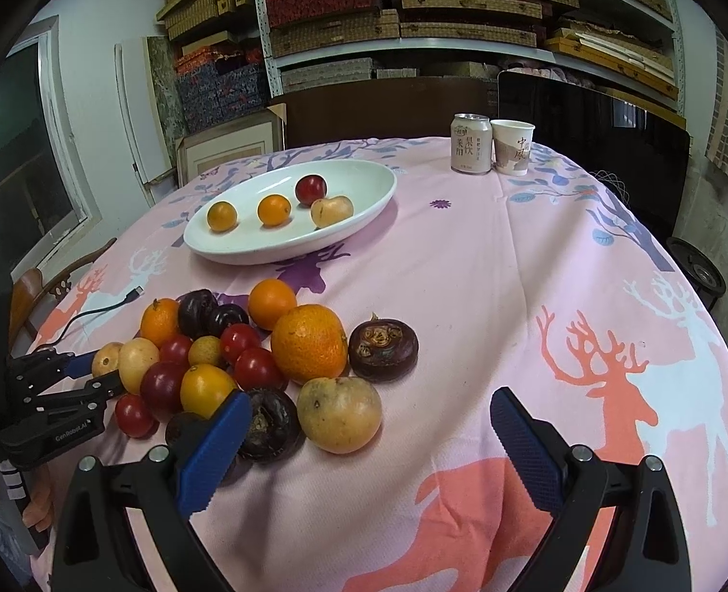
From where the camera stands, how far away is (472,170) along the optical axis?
404 mm

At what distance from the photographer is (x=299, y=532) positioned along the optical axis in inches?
4.19

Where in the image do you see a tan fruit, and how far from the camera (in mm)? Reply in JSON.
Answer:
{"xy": [340, 415], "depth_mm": 124}

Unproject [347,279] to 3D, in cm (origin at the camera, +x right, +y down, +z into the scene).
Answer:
(-1.3, -1.3, 24.4)

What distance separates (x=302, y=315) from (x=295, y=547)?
0.405 ft

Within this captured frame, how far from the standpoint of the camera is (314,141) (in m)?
1.12

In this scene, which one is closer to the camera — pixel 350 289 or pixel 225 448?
pixel 225 448

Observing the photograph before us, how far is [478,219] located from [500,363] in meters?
0.20

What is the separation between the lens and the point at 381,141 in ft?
1.88

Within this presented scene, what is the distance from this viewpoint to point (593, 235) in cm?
24.0

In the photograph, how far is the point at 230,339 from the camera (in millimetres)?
176

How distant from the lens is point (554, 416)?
0.13 metres

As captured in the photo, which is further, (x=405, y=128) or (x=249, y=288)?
(x=405, y=128)

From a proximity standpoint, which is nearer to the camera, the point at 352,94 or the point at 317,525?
the point at 317,525

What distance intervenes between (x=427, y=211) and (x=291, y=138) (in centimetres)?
105.6

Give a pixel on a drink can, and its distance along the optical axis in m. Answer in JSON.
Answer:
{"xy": [470, 142], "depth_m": 0.375}

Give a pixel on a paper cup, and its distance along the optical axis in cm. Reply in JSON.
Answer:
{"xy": [513, 147], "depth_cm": 36.7}

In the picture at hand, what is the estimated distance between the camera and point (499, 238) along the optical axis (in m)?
0.27

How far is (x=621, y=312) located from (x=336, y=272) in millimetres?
246

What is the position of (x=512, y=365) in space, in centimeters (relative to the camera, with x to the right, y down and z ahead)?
(8.1, 3.8, 14.5)
